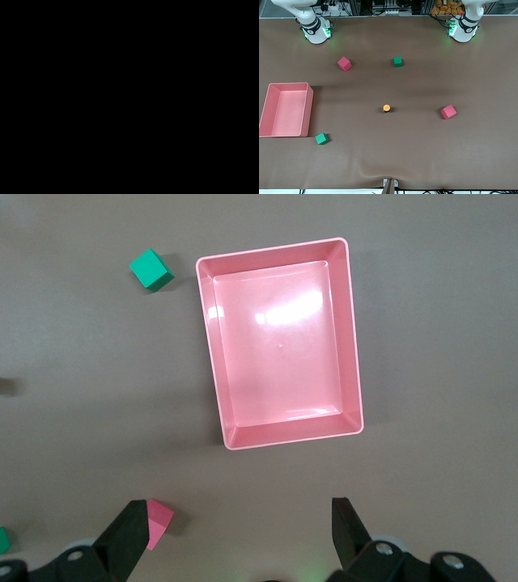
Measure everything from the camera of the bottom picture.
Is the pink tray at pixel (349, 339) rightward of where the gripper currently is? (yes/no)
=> yes
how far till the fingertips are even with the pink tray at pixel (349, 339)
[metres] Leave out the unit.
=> 0.371
